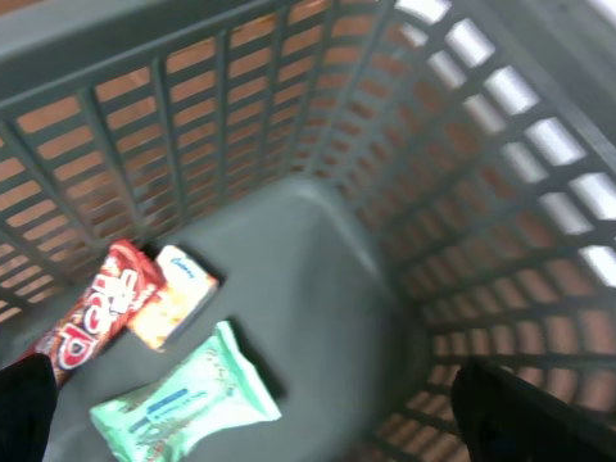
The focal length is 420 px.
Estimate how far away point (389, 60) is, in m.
0.266
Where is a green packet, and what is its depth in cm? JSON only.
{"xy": [211, 398], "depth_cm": 31.2}
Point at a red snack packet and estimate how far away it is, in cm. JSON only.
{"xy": [127, 281], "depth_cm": 32.9}
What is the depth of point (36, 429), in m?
0.093
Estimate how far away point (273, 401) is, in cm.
35.1
